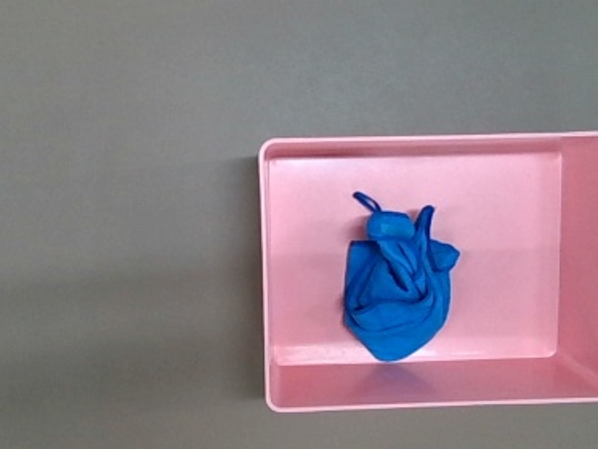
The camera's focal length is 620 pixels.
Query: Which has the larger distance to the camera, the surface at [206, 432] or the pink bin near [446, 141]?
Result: The surface at [206, 432], by depth.
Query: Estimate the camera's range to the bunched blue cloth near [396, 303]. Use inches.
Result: It's roughly 24.0 in from the lens.
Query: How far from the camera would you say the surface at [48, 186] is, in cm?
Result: About 61.0 cm from the camera.
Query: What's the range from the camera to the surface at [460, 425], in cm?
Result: 66.7 cm or so.
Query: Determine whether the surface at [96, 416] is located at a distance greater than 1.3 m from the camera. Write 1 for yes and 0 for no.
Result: 0
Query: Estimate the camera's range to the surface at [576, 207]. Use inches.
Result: It's about 24.7 in away.
